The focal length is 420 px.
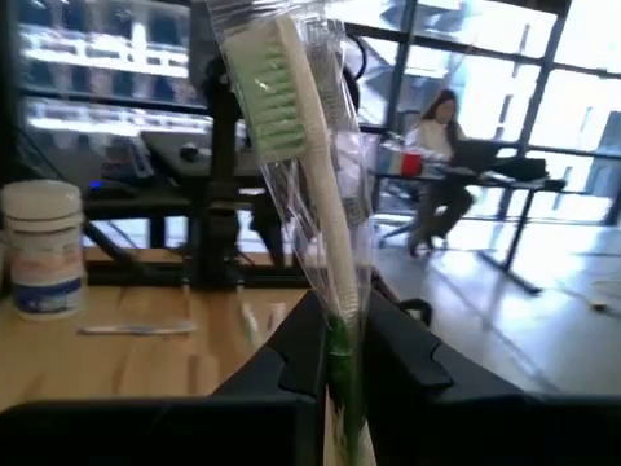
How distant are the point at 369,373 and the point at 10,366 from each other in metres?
0.664

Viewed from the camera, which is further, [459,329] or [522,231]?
[522,231]

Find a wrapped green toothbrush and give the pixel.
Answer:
(303, 170)

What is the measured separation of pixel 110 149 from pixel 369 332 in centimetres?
150.3

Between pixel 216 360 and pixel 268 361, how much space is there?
0.623 metres

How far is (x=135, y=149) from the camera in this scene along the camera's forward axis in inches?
56.41

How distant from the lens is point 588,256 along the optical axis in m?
4.017

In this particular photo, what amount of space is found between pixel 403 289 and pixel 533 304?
0.948 m

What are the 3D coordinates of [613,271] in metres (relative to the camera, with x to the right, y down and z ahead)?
(2.688, 0.339, 3.720)

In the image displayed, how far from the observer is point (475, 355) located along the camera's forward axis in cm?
230.4

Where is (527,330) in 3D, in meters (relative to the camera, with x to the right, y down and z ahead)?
(1.347, 0.608, 2.613)

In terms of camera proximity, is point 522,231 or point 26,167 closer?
point 26,167

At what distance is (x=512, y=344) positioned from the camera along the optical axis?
244.9cm

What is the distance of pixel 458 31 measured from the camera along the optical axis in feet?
12.476

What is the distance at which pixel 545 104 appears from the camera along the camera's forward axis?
4.186m

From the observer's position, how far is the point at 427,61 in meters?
3.866

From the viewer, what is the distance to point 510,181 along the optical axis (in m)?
2.739

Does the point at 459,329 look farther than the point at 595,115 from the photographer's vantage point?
No
